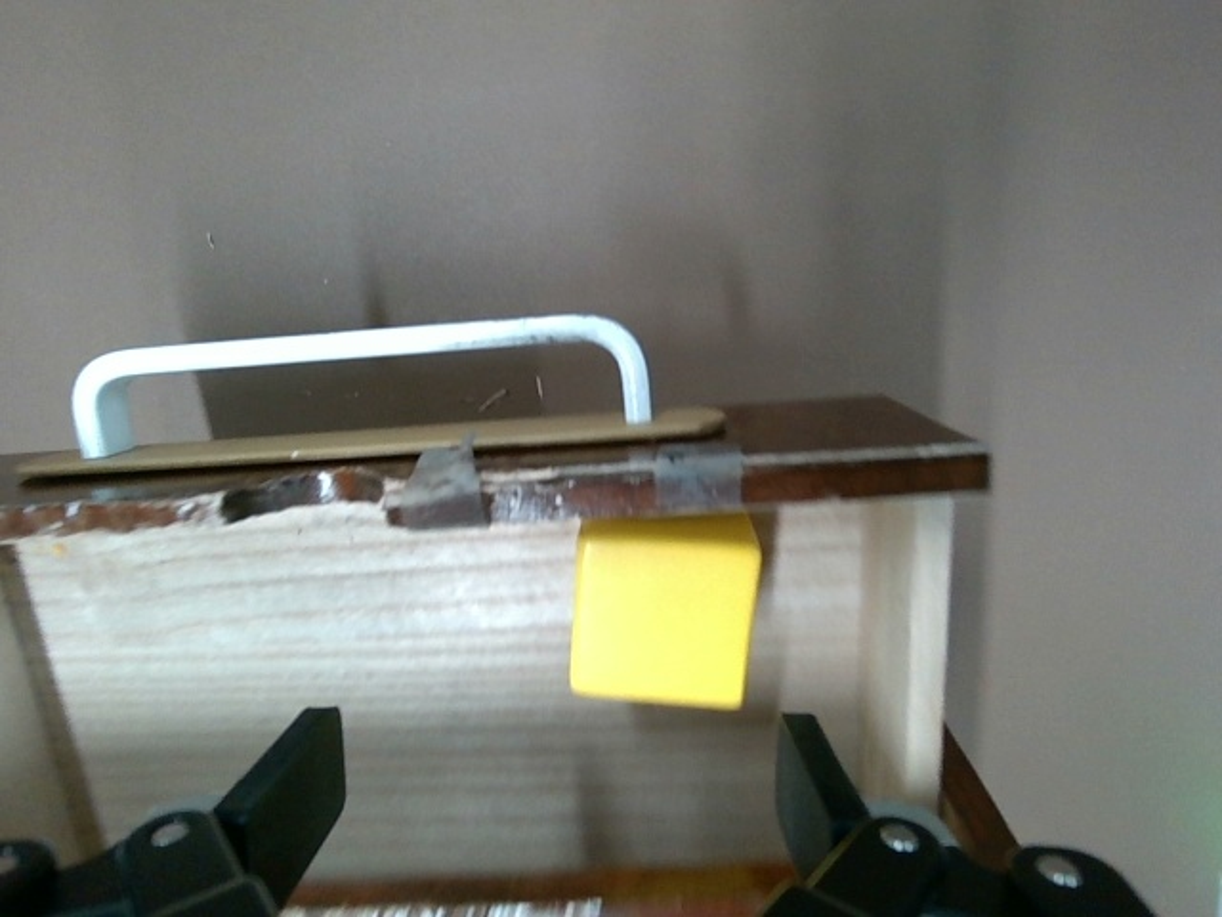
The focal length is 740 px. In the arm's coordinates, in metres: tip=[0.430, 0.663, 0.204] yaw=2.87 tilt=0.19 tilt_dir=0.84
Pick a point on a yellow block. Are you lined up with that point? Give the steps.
Yellow block: pixel (663, 612)
Spot straight below the gripper: (587, 637)
Error right in the picture ≈ 0.021 m
Error up in the picture ≈ 0.008 m
Picture right, in the arm's axes = (cos(yaw), sin(yaw)) = (cos(2.87), sin(2.87)) = (-0.963, 0.268)
Picture up, in the arm's axes = (-sin(yaw), cos(yaw)) = (-0.268, -0.963)
Move = error right · picture right + error up · picture up = 0.021 · (-0.963, 0.268) + 0.008 · (-0.268, -0.963) = (-0.022, -0.002) m
Target = tip + move = (0.430, 0.663) + (-0.022, -0.002) = (0.408, 0.661) m
Length of the move = √((-0.022)² + (-0.002)²) = 0.022 m
Lined up (within 0.02 m)? 0.022 ≥ 0.02, so no
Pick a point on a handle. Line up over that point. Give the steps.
Handle: pixel (365, 348)
Spot straight below the gripper: (587, 637)
Error right in the picture ≈ -0.063 m
Error up in the picture ≈ 0.076 m
Picture right, in the arm's axes = (cos(yaw), sin(yaw)) = (cos(2.87), sin(2.87)) = (-0.963, 0.268)
Picture up, in the arm's axes = (-sin(yaw), cos(yaw)) = (-0.268, -0.963)
Move = error right · picture right + error up · picture up = -0.063 · (-0.963, 0.268) + 0.076 · (-0.268, -0.963) = (0.040, -0.090) m
Target = tip + move = (0.430, 0.663) + (0.040, -0.090) = (0.470, 0.573) m
Length of the move = √(0.040² + (-0.090)²) = 0.098 m
Lined up to begin with (within 0.02 m)? 0.098 ≥ 0.02, so no
